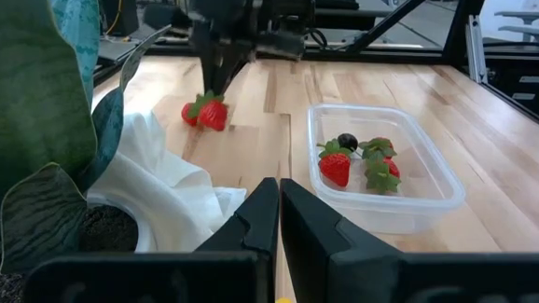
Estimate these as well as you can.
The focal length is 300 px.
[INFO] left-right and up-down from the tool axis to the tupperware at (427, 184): Right: 167mm and down: 91mm.
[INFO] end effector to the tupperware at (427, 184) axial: 172mm.
